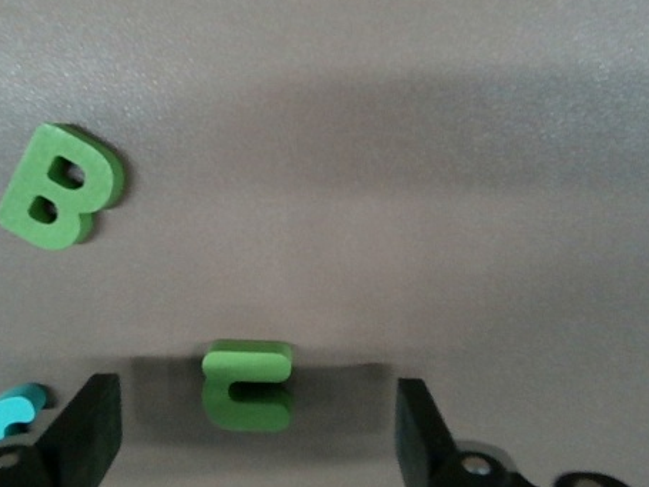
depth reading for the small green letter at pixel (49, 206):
15 cm
